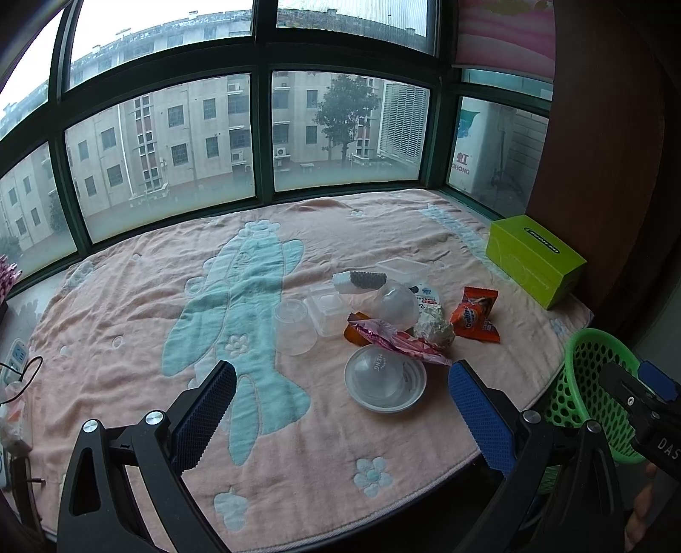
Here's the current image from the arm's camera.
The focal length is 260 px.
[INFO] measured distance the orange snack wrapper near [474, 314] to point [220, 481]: 0.389 meters
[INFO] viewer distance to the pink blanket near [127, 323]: 0.342 meters
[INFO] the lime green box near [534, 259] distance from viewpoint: 0.407 meters
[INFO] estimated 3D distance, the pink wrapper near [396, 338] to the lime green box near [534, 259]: 0.350 meters
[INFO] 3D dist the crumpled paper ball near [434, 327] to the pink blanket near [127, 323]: 0.484 meters
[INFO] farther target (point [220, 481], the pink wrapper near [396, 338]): The pink wrapper near [396, 338]
